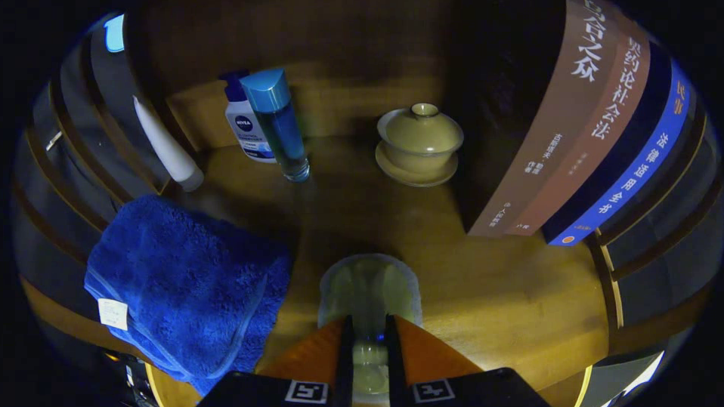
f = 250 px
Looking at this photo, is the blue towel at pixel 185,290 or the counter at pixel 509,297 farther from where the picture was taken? The more distant is the counter.
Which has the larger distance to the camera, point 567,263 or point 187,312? Probably point 567,263.
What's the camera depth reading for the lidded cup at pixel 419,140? 203 mm from the camera.
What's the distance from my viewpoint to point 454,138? Point 454,138 sits about 204 mm away.
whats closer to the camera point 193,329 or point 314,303 point 193,329
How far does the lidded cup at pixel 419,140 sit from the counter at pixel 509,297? Roughly 175 mm in a straight line.
